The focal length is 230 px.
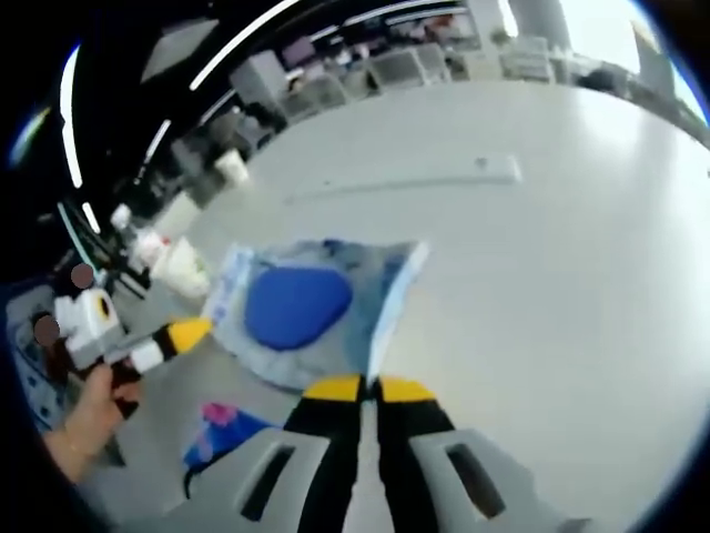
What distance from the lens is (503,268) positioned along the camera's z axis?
0.143m

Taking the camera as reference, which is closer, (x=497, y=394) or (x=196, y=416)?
(x=497, y=394)

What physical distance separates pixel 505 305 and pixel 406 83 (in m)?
2.126

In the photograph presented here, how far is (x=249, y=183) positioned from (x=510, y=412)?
0.602 m

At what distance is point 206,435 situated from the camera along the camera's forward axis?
4.80 inches

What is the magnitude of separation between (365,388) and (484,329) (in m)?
0.078

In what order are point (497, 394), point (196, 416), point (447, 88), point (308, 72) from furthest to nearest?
point (308, 72) → point (447, 88) → point (196, 416) → point (497, 394)

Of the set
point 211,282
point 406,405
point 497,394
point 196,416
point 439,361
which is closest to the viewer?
point 406,405

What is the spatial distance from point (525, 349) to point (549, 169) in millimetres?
198

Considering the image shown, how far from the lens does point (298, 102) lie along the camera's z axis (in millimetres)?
1955

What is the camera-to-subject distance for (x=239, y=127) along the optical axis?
87.56 inches

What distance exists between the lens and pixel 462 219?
182 millimetres

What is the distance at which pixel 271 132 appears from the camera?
7.859ft

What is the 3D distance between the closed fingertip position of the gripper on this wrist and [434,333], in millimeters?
37

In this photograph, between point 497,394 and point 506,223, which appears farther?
point 506,223

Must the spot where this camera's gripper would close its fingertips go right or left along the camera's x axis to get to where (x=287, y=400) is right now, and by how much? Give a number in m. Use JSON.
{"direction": "left", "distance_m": 0.066}

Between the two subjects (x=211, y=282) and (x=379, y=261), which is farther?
(x=211, y=282)

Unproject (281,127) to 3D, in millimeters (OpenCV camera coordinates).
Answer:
(-1030, -1781, 2372)

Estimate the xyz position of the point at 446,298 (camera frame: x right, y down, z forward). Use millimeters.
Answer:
(53, 17, 148)

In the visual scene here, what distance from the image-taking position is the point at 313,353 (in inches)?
5.88

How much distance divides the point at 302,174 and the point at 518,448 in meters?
0.431

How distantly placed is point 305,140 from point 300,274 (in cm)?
48.6

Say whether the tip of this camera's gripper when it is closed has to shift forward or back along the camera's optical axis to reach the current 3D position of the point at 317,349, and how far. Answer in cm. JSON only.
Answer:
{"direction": "forward", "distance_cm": 2.3}

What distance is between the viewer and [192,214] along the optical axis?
1.504m

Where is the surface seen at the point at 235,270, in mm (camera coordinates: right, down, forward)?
(-139, -2, 227)

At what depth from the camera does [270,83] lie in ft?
11.498

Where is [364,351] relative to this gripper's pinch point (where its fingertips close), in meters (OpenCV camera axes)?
(-0.012, -0.008, 0.007)
